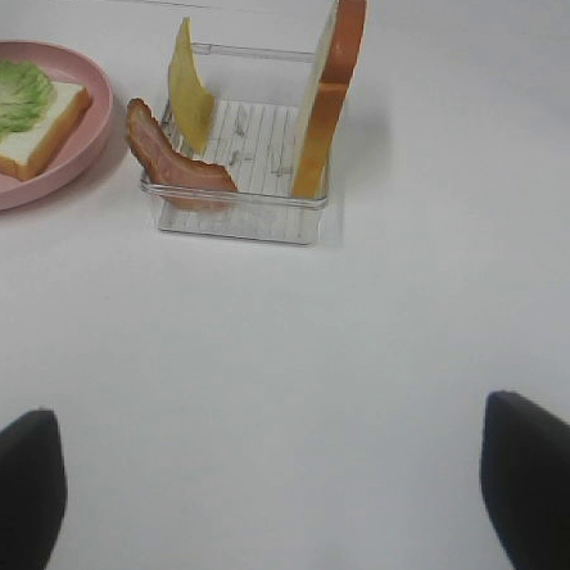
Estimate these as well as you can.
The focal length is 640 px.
How far is the bacon strip from the end effector fingertips? Give it in mm. Just the number.
Answer:
375
